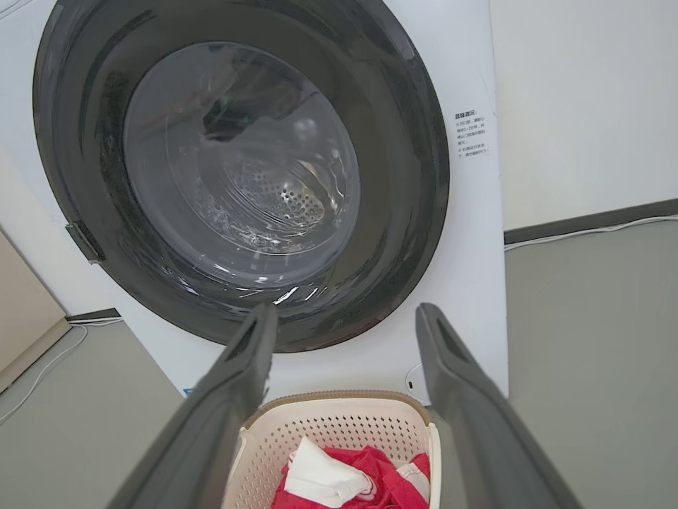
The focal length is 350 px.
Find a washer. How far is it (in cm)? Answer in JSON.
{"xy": [267, 131], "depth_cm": 41.5}
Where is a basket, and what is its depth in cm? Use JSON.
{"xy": [349, 419], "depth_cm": 52.9}
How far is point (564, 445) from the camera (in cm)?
50.2
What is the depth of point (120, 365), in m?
1.013
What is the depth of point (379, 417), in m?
0.511
